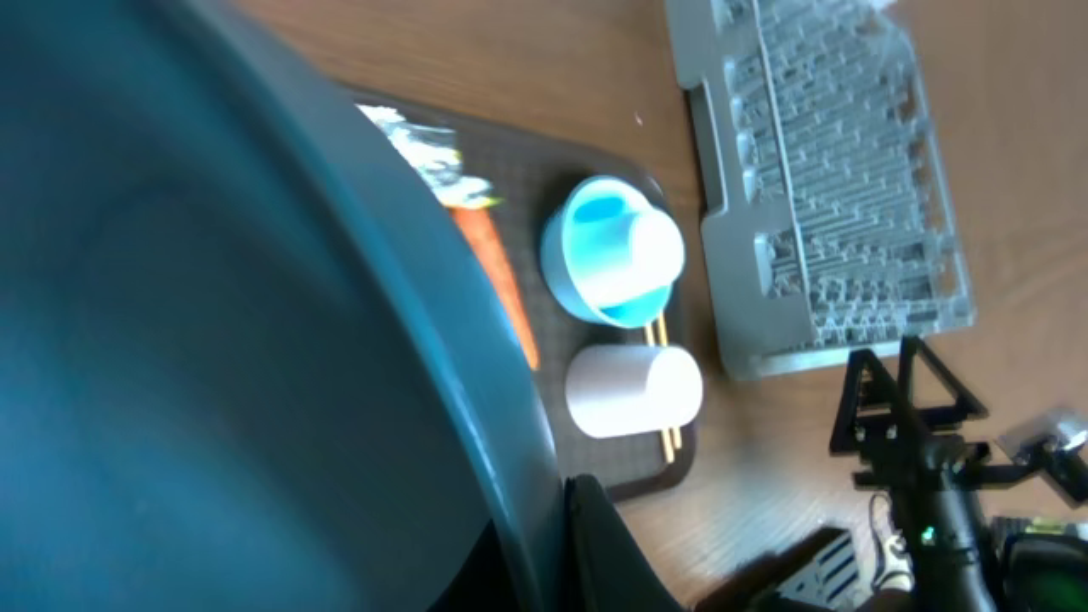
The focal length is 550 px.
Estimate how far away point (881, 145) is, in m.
0.773
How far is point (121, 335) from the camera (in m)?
0.131
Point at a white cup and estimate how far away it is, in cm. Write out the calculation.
Location: (633, 383)
Opposite edges: (566, 391), (702, 391)
Apparent span = 702 - 566 = 136 px
Actual span ≈ 10.4 cm
Depth = focal length * actual span / apparent span = 550 * 10.4 / 136 = 42.1 cm
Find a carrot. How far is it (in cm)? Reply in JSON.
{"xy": [478, 221], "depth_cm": 38.5}
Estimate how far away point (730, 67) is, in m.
0.576
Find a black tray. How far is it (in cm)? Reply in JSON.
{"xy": [534, 167], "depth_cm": 46.1}
